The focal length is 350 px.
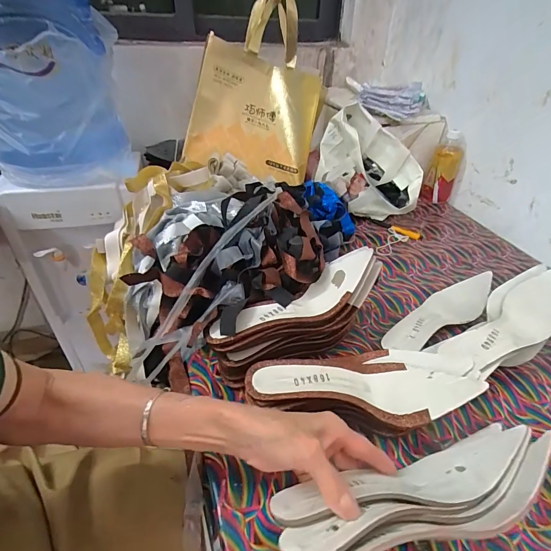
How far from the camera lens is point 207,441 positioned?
33.1 centimetres

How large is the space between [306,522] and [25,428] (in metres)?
0.27

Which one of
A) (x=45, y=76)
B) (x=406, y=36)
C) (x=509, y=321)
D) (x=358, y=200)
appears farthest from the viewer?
(x=406, y=36)

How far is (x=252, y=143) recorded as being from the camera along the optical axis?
939 mm

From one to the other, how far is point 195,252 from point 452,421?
16.95 inches

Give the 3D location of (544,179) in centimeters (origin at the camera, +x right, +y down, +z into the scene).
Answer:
(58.6, -20.9, 75.0)

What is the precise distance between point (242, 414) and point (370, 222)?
2.176 feet

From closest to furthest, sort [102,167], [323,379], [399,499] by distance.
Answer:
[399,499] < [323,379] < [102,167]

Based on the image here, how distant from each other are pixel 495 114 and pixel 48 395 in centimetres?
102.0

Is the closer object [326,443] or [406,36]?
[326,443]

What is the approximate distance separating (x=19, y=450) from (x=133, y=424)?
0.794 feet

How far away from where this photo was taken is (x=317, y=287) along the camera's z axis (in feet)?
1.66

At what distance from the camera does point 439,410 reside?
0.36 meters

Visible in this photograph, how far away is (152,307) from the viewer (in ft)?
1.96

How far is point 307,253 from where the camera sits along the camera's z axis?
1.554ft

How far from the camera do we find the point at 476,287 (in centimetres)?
60.2

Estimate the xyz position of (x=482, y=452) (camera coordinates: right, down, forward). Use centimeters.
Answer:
(20.7, 17.7, 34.4)

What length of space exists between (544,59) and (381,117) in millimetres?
343

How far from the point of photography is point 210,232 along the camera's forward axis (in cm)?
54.5

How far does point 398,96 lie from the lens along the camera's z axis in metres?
0.86

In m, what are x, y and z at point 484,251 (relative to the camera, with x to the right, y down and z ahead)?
(0.470, -0.054, 0.776)

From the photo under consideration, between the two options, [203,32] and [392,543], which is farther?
[203,32]

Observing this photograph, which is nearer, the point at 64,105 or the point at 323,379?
the point at 323,379
